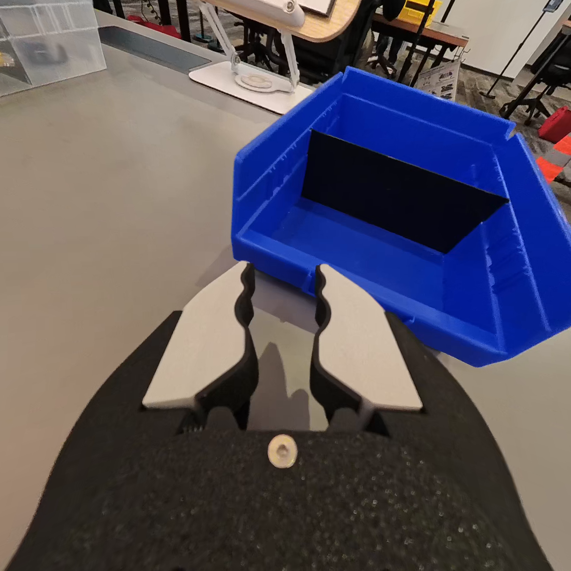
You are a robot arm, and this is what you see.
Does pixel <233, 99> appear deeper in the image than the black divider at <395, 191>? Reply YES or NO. YES
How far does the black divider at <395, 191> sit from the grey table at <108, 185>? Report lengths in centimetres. The distance is about 30.4 centimetres.
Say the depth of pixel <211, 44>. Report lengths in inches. Approximately 111.2 inches.
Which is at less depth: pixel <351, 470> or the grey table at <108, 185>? Pixel <351, 470> is closest.
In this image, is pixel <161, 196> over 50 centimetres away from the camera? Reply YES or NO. NO
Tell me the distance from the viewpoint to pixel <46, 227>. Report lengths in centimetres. I'd estimate 21.1 centimetres.
